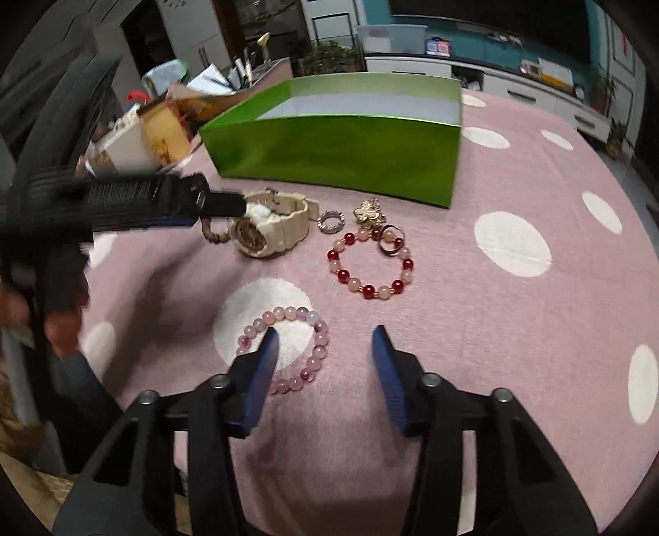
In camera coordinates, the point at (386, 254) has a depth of 175 millimetres.
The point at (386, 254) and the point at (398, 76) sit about 278 millimetres from each other.
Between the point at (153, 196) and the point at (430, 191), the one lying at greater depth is the point at (430, 191).
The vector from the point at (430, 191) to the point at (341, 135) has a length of 84 millimetres.
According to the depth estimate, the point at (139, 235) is 262 millimetres from the camera.
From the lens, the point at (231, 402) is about 70 millimetres away.
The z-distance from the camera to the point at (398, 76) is 267 millimetres.
